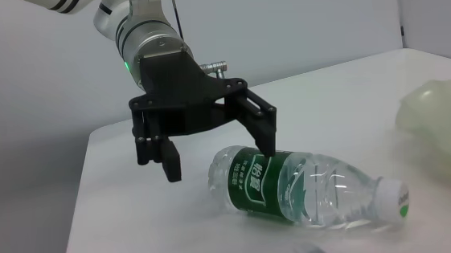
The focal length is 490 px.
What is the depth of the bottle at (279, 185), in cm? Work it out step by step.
Actual size ~ 17.7 cm
Edges: (208, 174), (407, 205)
Apparent size = sqrt((407 - 208)**2 + (205 - 174)**2) = 201 px
Depth = focal length * actual size / apparent size = 490 * 17.7 / 201 = 43.1 cm
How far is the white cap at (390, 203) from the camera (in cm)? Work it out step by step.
Actual size ~ 3.2 cm
Edges: (388, 221), (395, 179)
Apparent size = sqrt((395 - 388)**2 + (221 - 179)**2) = 43 px
Depth = focal length * actual size / apparent size = 490 * 3.2 / 43 = 36.5 cm
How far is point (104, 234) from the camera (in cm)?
48.3
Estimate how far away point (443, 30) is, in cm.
80.0
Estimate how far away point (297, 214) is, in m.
0.410
